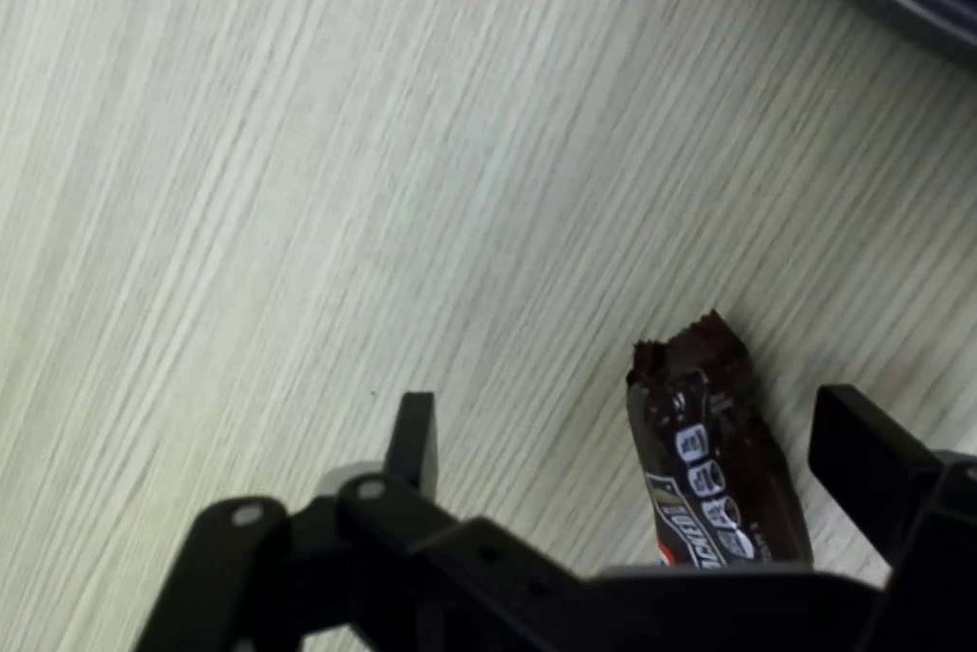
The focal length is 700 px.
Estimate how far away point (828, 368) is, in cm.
17.4
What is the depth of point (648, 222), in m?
0.18
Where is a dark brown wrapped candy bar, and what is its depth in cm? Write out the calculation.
Position in the image: (715, 469)
Edge pixels: (642, 471), (773, 434)
Size in the image = √((773 - 642)² + (471 - 434)²) = 136 px
Real size ≈ 3.3 cm
Depth = focal length × real size / size in the image = 700 × 3.3 / 136 = 17.0 cm
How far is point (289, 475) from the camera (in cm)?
22.7
